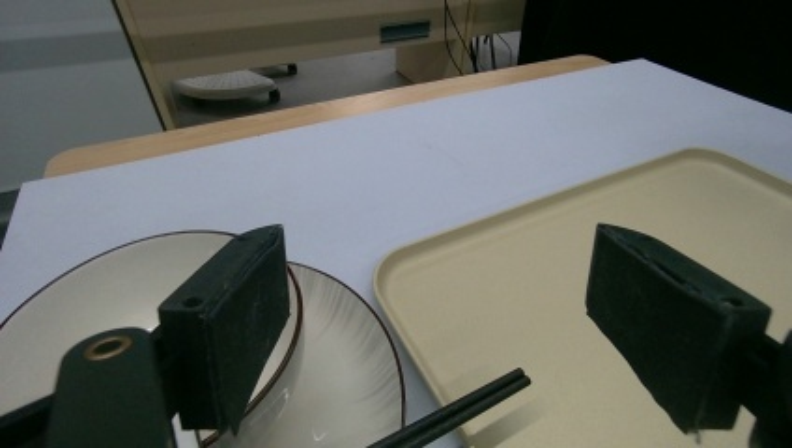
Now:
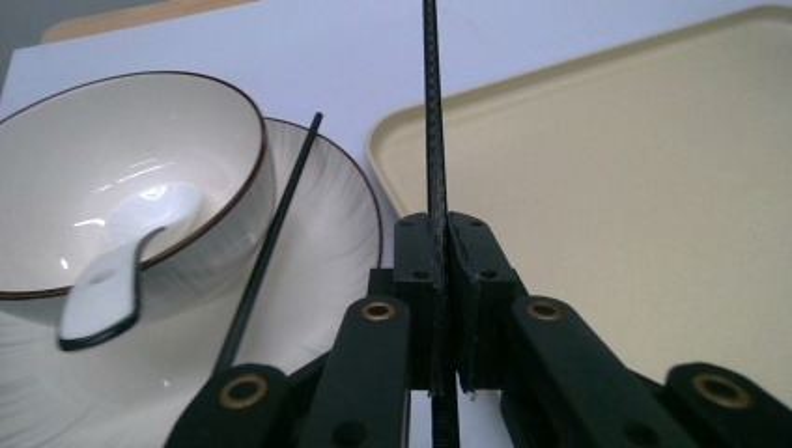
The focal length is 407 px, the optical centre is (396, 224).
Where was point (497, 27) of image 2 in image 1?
[476, 163]
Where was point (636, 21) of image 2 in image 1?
[591, 158]
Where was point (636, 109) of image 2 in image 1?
hidden
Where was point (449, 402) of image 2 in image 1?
out of view
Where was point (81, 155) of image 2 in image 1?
[111, 312]
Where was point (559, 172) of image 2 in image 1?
[550, 303]
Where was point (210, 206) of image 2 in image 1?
hidden
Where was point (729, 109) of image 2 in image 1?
[682, 238]
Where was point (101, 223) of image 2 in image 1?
hidden
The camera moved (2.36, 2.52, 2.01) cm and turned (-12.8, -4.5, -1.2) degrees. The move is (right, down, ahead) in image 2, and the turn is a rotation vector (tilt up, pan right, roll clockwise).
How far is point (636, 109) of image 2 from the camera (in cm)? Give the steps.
Match in image 1: hidden, so can't triangulate
Estimated depth: about 26.6 cm
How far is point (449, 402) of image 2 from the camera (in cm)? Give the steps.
Match in image 1: out of view, so can't triangulate
Estimated depth: about 8.2 cm
